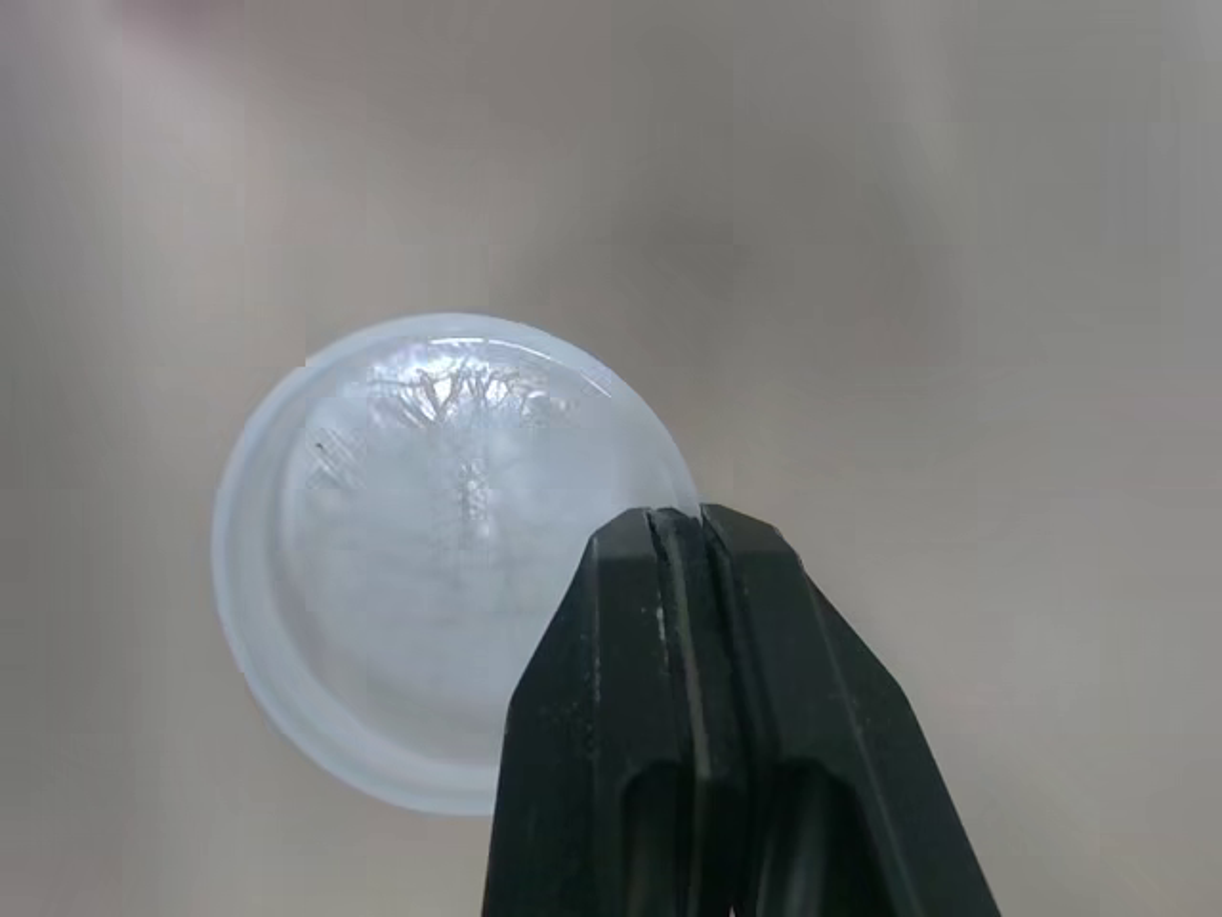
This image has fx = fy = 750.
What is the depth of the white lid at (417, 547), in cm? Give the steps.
Real size ≈ 7.0 cm
Opposite edges: (288, 734), (560, 341)
Size in the image = √((560 − 288)² + (734 − 341)²) = 478 px
Distance from the camera = focal length × real size ÷ size in the image = 750 × 7.0 ÷ 478 = 11.0 cm
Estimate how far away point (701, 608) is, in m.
0.07
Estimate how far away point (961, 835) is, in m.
0.06
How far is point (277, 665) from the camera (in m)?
0.11
